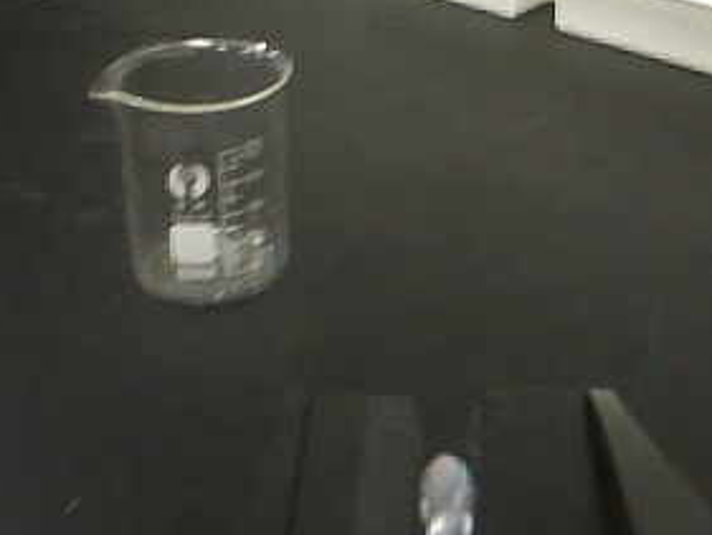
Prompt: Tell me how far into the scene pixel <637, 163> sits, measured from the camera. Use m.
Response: Maybe 0.665 m.

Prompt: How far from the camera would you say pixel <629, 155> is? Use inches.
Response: It's roughly 26.5 in from the lens.

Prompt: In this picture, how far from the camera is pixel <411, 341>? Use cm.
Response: Approximately 53.0 cm.

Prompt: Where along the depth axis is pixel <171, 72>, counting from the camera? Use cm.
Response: Around 55.7 cm.

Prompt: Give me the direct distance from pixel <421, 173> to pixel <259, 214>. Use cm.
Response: Somewhere around 14.4 cm.

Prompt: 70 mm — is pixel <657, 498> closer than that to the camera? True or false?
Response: False

